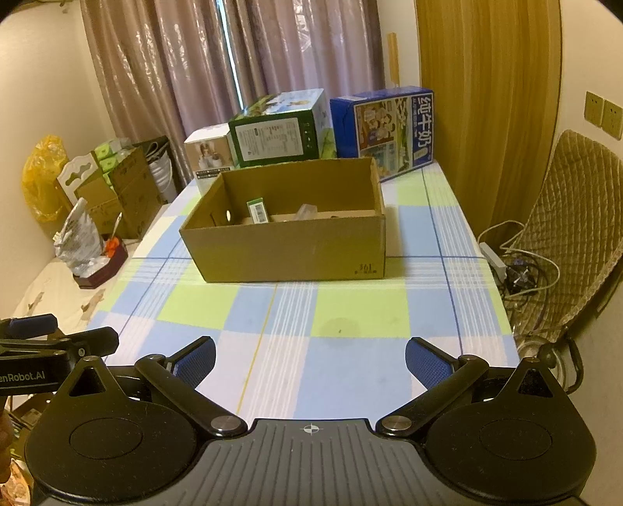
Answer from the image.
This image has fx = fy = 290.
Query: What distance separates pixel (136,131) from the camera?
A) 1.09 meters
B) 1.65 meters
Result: B
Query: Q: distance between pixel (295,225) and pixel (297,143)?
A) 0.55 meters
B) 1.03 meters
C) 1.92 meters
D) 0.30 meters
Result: D
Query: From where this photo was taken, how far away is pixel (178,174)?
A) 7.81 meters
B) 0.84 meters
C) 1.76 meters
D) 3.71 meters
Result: C
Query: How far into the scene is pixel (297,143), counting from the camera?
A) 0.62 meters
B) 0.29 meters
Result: A
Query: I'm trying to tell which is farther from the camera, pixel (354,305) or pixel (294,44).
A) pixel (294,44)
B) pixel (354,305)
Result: A
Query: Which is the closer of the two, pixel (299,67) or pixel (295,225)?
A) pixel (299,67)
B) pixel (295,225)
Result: B
